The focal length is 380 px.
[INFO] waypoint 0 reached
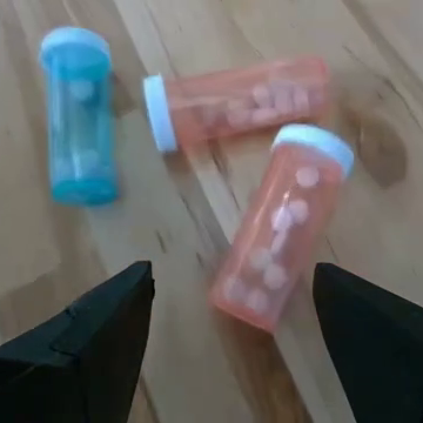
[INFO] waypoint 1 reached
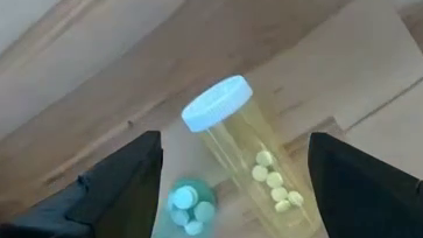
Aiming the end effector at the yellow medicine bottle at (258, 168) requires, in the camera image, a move down.
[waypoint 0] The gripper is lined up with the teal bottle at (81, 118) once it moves 0.06 meters to the left and 0.04 meters up.
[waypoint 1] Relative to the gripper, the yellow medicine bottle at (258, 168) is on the right.
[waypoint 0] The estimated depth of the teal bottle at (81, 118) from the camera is 0.14 meters.
